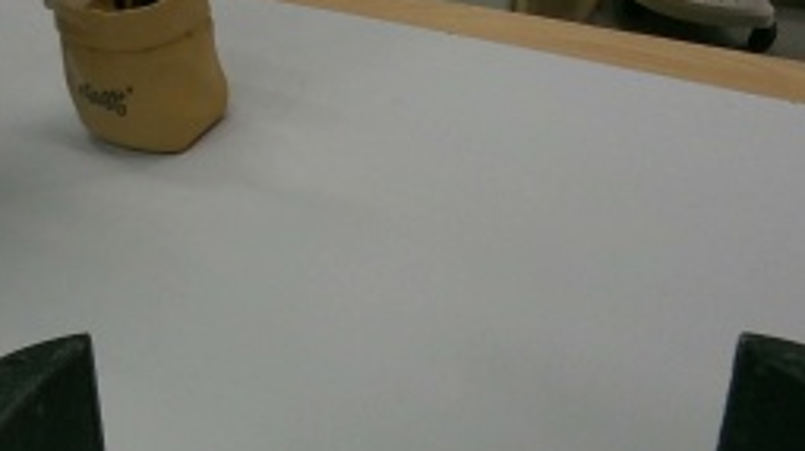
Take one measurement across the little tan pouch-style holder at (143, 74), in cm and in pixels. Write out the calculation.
True span: about 7.5 cm
Opposite edges: (68, 70), (214, 44)
Apparent span = sqrt((214 - 68)^2 + (70 - 44)^2) = 148 px
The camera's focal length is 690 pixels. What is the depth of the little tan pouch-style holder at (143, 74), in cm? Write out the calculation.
Distance from the camera = focal length * true span / apparent span = 690 * 7.5 / 148 = 35.0 cm
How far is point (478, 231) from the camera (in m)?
0.302
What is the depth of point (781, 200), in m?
0.301
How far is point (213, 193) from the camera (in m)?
0.337
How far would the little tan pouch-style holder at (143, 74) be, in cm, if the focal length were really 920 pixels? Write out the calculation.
Distance from the camera = focal length * true span / apparent span = 920 * 7.5 / 148 = 46.6 cm
